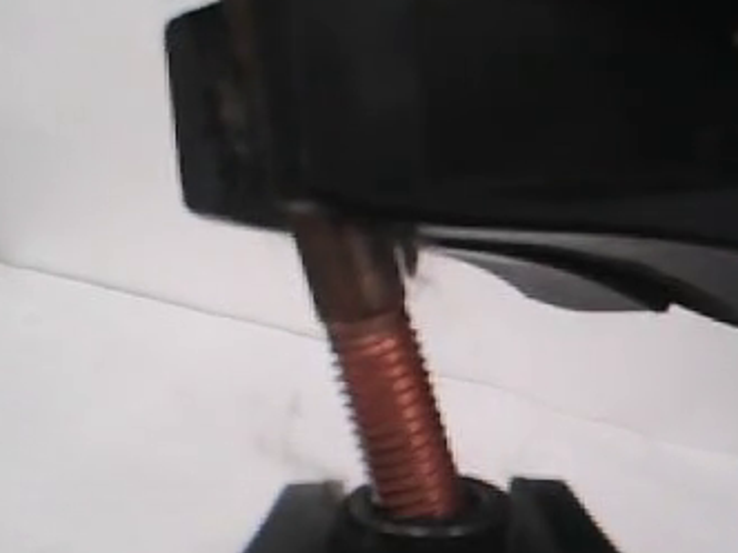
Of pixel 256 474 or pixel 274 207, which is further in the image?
pixel 256 474

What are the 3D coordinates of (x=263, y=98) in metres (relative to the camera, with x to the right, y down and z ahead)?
(-0.010, -0.017, 0.108)

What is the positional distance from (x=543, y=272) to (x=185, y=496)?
46.6 centimetres

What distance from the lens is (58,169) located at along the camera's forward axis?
74.6 centimetres

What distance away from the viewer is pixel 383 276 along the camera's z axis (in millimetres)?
110

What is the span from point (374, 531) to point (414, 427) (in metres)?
0.01

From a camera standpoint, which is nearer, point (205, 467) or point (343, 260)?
point (343, 260)

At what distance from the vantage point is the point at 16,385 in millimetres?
655

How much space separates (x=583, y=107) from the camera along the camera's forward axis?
4.67 inches

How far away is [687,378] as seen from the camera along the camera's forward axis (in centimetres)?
65.7

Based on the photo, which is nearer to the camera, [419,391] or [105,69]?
[419,391]

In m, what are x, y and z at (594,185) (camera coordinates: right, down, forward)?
(0.025, -0.010, 0.118)

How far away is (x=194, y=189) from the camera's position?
4.91 inches

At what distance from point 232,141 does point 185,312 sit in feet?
2.16

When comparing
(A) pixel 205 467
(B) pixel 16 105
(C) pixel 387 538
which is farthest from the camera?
(B) pixel 16 105

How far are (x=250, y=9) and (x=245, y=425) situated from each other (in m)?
0.56

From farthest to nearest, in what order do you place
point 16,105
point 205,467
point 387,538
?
point 16,105
point 205,467
point 387,538

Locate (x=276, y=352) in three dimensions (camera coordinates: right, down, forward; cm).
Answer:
(-6.1, 5.0, 73.3)

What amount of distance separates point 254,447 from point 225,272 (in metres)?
0.15

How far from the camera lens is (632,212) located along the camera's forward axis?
0.12 meters

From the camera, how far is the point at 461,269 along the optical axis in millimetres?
678

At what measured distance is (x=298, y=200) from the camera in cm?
10.6
